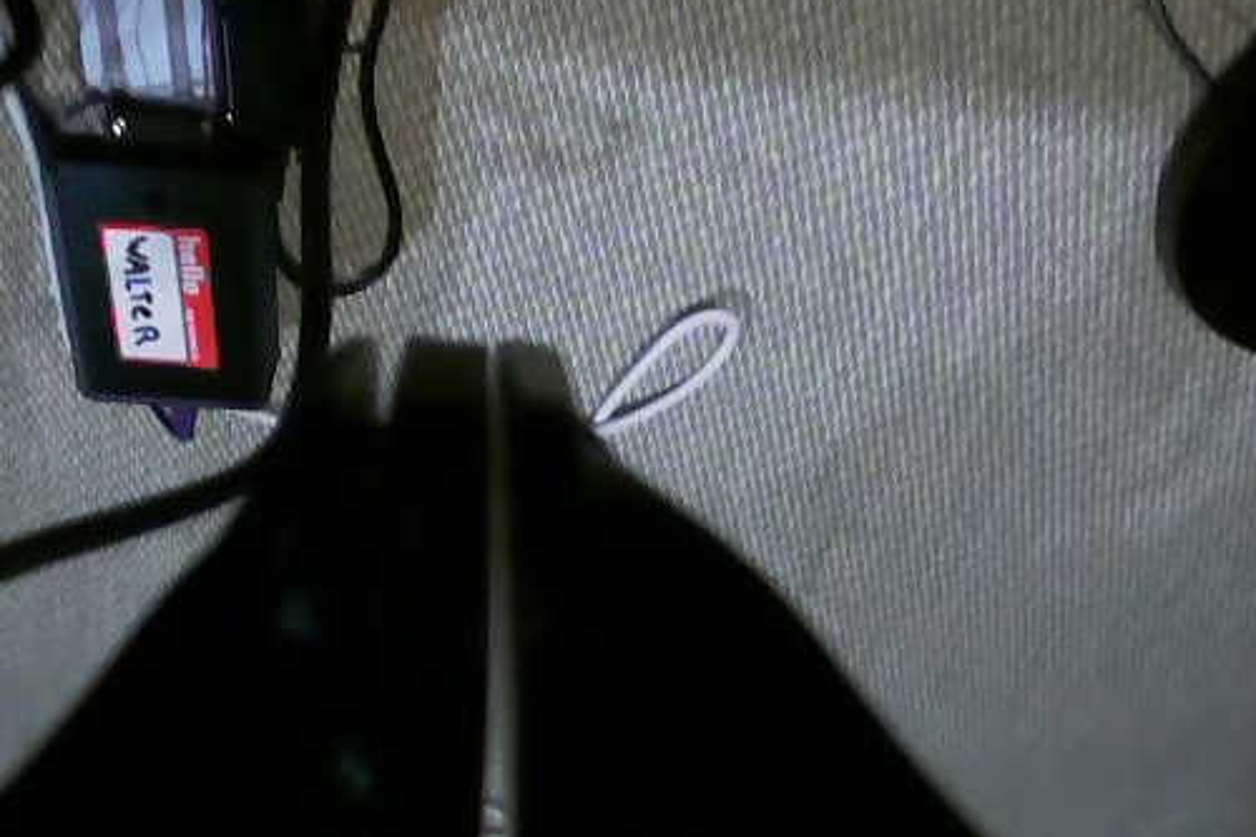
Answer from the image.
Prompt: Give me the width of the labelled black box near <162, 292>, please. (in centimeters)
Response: 10.5

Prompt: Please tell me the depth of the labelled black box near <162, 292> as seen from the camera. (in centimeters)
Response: 64.1

